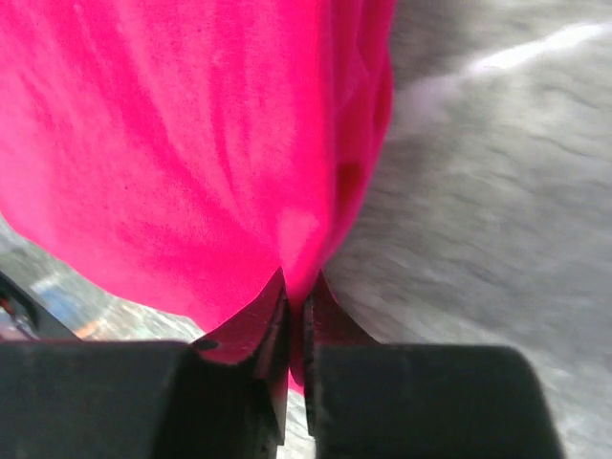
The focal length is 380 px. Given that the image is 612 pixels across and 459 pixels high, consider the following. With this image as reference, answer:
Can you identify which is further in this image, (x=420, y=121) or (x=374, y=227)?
(x=374, y=227)

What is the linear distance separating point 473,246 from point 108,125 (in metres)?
0.162

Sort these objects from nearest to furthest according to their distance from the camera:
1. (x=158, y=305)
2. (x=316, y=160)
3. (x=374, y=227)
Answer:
1. (x=316, y=160)
2. (x=374, y=227)
3. (x=158, y=305)

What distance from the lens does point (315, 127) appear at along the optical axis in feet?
0.363

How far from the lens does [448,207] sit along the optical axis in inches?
4.65

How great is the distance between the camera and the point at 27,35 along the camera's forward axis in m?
0.167

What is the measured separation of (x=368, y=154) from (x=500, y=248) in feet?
0.165

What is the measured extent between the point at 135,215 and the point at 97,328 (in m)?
0.277

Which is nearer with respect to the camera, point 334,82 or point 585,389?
point 334,82

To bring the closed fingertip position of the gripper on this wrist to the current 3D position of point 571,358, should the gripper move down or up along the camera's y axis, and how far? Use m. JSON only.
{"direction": "down", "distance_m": 0.024}

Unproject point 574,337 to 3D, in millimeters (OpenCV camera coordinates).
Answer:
(83, 35, 118)

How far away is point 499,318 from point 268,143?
99mm

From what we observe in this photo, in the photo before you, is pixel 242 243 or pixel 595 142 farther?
pixel 242 243

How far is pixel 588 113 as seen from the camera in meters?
0.087

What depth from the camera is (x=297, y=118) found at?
0.369 ft

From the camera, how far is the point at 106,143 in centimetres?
17.7

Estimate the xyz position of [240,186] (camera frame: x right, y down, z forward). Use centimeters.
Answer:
(-2.8, -1.5, 14.3)

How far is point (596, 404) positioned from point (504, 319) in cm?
4.1

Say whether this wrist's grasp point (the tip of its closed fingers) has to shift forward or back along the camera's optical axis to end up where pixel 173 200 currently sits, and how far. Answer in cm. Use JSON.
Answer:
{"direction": "forward", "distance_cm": 2.1}

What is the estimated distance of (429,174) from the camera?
11.6 cm

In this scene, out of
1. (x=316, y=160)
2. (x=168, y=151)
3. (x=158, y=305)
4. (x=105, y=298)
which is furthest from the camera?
(x=105, y=298)

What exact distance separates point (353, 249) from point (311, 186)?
3.9 centimetres

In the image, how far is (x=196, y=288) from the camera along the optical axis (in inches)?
7.67

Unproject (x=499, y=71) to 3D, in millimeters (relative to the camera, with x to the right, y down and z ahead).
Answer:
(46, -39, 93)

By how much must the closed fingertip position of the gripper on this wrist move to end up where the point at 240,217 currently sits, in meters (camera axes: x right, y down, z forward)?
(-0.025, -0.023, 0.005)

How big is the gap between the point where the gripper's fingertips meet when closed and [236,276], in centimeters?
4.0

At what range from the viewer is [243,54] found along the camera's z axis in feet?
0.378
